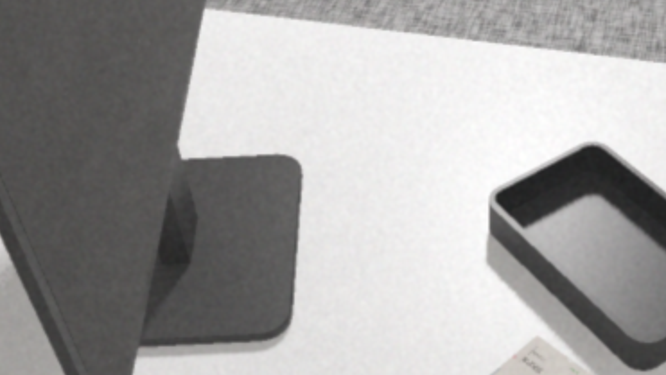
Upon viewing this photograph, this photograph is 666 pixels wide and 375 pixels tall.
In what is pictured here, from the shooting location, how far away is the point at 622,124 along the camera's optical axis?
102.4 cm

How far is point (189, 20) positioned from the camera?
3.087 ft

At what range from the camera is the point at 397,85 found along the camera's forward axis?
1101 millimetres

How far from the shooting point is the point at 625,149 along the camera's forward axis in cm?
99.9

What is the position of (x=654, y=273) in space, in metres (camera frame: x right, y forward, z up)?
(0.267, 0.883, -0.071)

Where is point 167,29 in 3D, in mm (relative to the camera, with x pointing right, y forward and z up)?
(-128, 861, 124)

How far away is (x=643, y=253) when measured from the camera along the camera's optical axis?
35.42 inches

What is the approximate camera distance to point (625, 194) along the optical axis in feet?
3.121

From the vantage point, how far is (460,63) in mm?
1117

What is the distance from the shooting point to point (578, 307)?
2.791 ft

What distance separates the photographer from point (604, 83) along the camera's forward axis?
1071 millimetres
